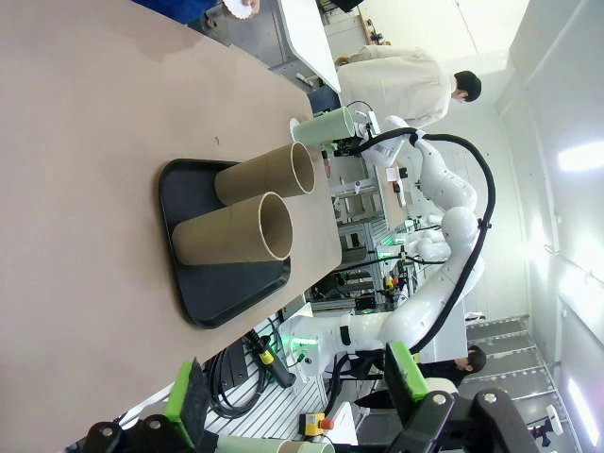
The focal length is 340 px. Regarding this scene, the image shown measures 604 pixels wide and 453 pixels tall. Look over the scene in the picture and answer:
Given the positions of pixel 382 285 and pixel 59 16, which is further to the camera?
pixel 382 285

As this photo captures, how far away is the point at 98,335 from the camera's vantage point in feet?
1.065

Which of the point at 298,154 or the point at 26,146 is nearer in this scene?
the point at 26,146

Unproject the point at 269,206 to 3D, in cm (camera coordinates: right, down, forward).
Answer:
(-4.3, -3.4, 45.2)

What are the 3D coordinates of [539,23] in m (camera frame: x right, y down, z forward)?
(2.236, -1.960, 2.202)

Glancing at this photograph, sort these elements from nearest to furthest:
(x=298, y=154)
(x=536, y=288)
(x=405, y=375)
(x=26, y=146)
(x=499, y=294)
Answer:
1. (x=405, y=375)
2. (x=26, y=146)
3. (x=298, y=154)
4. (x=536, y=288)
5. (x=499, y=294)

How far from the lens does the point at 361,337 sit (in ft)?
3.182

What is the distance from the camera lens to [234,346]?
0.749 m

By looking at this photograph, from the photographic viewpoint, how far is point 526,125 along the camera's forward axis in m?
3.147

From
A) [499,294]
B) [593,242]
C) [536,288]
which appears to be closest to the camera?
[593,242]

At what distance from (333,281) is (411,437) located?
2.863 metres

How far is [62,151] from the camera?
30.7 cm

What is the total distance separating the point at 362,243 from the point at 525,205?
8.402 feet

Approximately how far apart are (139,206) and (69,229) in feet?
0.361

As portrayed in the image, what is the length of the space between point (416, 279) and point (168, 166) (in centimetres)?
296.9

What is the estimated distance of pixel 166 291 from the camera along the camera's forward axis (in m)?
0.433

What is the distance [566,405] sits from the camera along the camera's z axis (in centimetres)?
264.4

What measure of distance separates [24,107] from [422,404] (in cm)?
41.4

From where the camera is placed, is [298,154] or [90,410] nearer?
[90,410]

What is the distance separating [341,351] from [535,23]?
3.419 m

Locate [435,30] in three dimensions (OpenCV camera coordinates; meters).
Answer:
(1.465, -2.196, 3.089)

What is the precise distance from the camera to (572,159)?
239.7cm

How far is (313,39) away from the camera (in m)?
1.233
